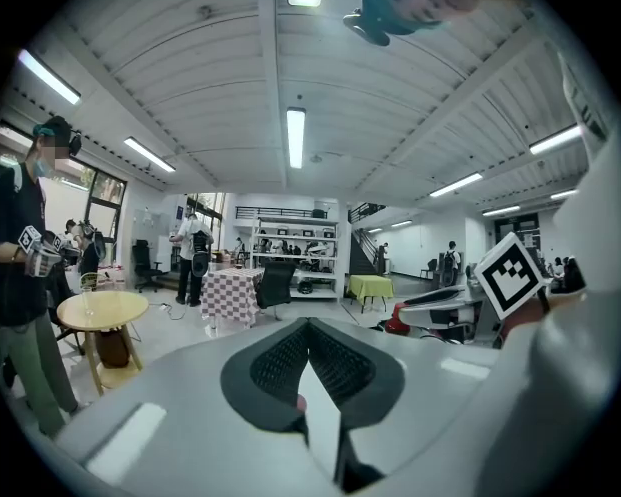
Which lies at the greater depth: the spot at (196,332) or the spot at (229,219)? spot at (229,219)
Which lies at the greater depth: the spot at (209,125) or the spot at (410,179)? spot at (410,179)
Which lies at the greater depth: the spot at (382,152) or the spot at (235,120)? spot at (382,152)
The spot at (332,141) — depth? In feet, please. Number only. 7.0
